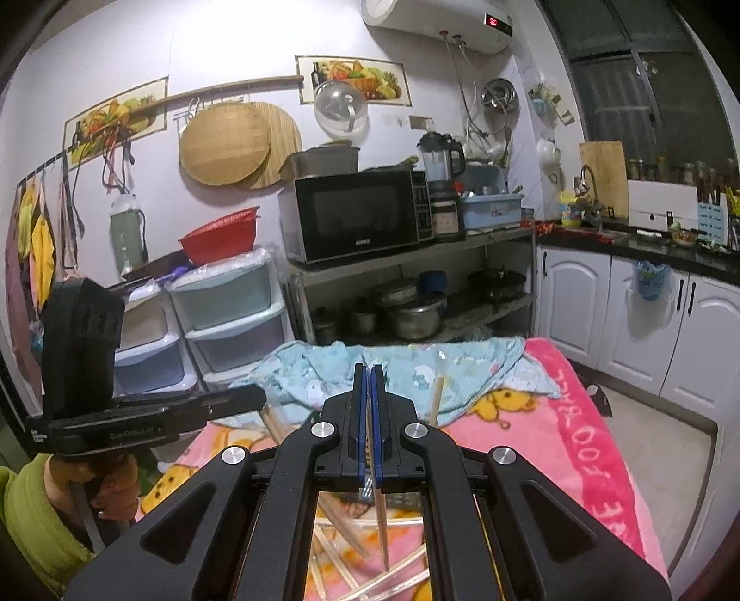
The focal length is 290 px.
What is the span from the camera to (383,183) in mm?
851

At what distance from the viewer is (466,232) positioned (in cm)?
112.8

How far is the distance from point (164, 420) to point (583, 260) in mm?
1461

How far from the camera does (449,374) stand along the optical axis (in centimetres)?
56.3

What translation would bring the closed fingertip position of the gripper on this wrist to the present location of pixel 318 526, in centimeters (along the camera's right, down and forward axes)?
(-6.7, 26.6, 16.5)

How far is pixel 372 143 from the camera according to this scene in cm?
118.6

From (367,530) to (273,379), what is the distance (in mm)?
424

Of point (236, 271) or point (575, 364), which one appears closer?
point (236, 271)

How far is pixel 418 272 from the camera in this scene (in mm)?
1427

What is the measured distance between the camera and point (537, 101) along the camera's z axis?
46.21 inches

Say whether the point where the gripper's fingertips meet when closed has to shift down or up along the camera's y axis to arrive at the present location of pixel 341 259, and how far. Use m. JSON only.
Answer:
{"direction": "up", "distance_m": 0.177}

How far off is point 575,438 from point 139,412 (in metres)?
0.547

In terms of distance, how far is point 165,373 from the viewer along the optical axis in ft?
2.489

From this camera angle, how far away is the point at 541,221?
1.353 m

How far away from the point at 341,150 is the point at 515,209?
925mm

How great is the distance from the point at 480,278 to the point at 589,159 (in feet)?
3.567

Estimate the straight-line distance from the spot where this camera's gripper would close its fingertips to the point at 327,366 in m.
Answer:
0.539

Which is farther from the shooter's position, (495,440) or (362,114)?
(362,114)

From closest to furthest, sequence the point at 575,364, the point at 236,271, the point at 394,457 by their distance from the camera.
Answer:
the point at 394,457 < the point at 236,271 < the point at 575,364

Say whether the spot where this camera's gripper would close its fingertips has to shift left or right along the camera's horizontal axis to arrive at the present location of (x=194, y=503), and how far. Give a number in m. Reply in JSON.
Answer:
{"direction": "left", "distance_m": 0.044}

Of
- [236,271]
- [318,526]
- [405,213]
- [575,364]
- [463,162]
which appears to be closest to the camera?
[318,526]

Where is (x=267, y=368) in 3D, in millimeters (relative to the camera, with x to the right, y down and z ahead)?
(-268, 173, 712)

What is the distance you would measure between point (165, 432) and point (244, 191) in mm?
1105

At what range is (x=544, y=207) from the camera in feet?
4.595

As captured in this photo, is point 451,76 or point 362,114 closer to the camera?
point 362,114

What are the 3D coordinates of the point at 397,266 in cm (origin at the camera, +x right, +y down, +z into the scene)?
(14.8, -18.3, 137.2)

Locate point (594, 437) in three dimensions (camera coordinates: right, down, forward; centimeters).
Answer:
(37.5, 22.0, 31.7)
